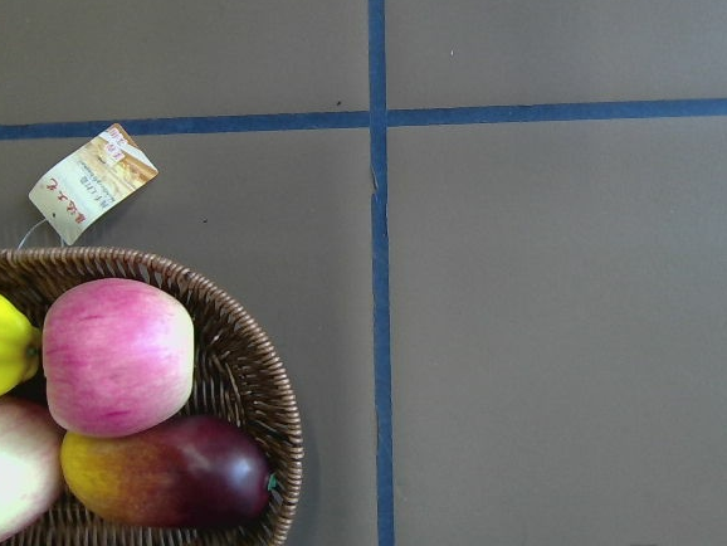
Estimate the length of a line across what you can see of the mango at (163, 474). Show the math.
Actual size ≈ 10.8 cm
Opposite edges: (65, 481), (268, 467)
Size in pixels = √((268 − 65)² + (481 − 467)²) = 203 px
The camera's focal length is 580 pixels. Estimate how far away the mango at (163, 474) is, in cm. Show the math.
Distance from the camera = focal length × actual size ÷ size in pixels = 580 × 10.8 ÷ 203 = 30.9 cm
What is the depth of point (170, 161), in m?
0.363
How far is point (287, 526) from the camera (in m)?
0.316
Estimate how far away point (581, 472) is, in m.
0.353
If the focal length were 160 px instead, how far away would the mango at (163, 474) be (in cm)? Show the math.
Distance from the camera = focal length × actual size ÷ size in pixels = 160 × 10.8 ÷ 203 = 8.5 cm
